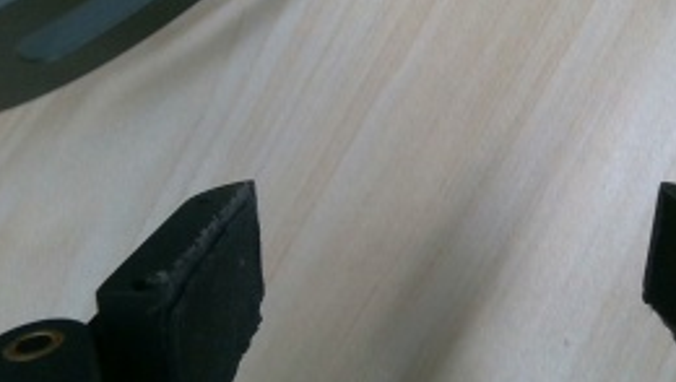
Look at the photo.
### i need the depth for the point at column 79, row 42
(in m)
Roughly 0.150 m.

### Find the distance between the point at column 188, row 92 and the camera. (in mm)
161 mm, roughly.

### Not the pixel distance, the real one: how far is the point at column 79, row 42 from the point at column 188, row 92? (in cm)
Straight line: 2.8 cm.

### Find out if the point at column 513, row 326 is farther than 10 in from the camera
No.

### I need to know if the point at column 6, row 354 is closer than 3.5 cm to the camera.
No.

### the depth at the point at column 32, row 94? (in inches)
Close to 6.3 in.

